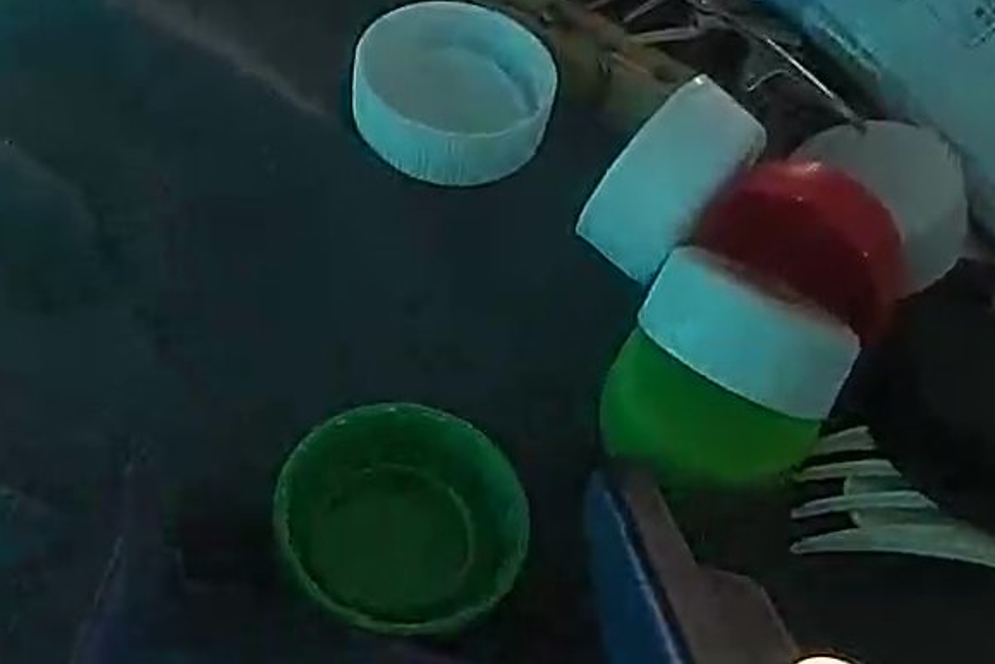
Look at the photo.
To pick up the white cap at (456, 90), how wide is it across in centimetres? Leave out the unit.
3.2
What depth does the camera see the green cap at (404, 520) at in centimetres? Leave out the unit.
12.2
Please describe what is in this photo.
Several plastic caps in white, green and red lie on a dark surface, with some of them bunched together on the right. A pale fork lies near the right edge, and a pale blue item fills the top right corner. Part of something blue and brown, probably the gripper, shows at the bottom.
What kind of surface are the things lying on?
They are on a dark surface in dim light.
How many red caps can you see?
Just one.
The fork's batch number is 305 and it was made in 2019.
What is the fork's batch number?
305
